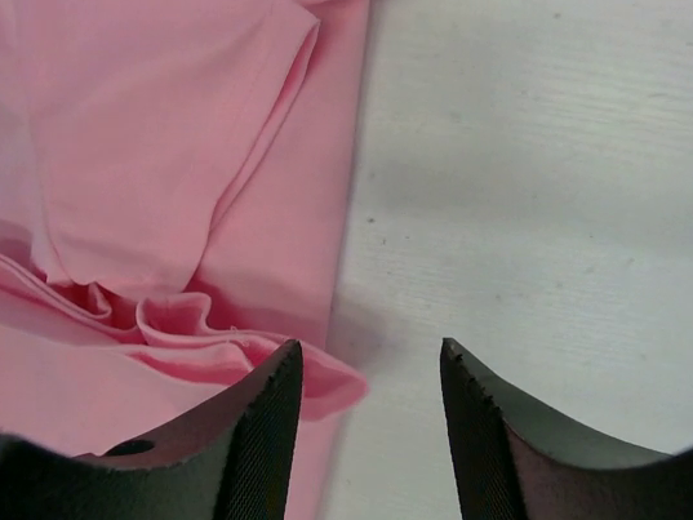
distant one of the spot at pixel <563, 391>, the spot at pixel <391, 461>: The spot at pixel <391, 461>
measured depth of the spot at pixel <213, 381>: 22 cm
camera depth of the spot at pixel <263, 216>: 23 cm
distance camera to the spot at pixel <123, 239>: 25 cm
true distance the spot at pixel <263, 216> to the spot at pixel <347, 177>: 4 cm
the spot at pixel <118, 303> depth estimate: 25 cm
the spot at pixel <347, 177> depth value: 22 cm
